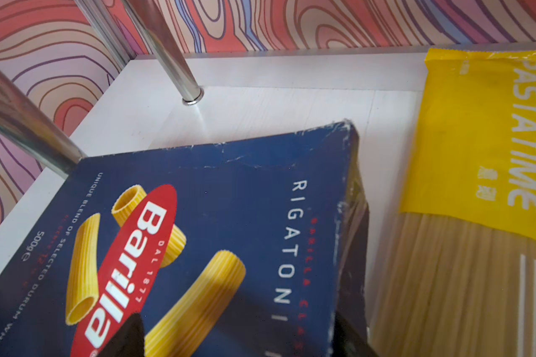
Q1. vertical gripper-frame offset to the PASTATIME bag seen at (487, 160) in mm? Roughly is fine. Format: JSON Count down as positive.
A1. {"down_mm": -11}

Q2. Advance the TCP 40 mm along its approach direction: would it remain short of the PASTATIME bag? Format: JSON
A2. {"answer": true}

Q3. In image terms, is the PASTATIME bag left of the end effector? Format: JSON
A3. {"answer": false}

